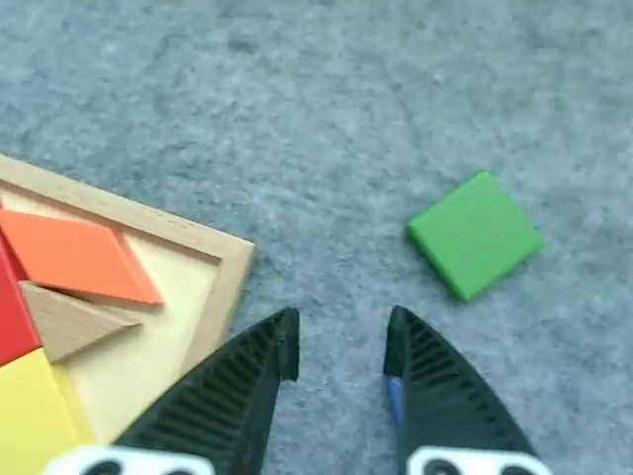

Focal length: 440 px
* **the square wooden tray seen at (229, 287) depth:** 6.5 inches
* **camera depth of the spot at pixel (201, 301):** 6.7 inches
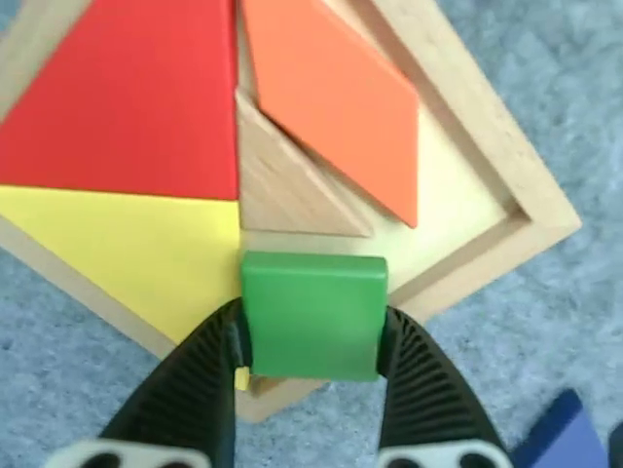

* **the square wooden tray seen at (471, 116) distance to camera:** 3.9 inches
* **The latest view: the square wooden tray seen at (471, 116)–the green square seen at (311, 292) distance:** 2.2 inches
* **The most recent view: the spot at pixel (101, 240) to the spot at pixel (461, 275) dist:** 3.8 inches
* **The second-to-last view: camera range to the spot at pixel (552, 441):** 6.3 inches
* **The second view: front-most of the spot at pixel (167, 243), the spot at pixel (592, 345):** The spot at pixel (167, 243)
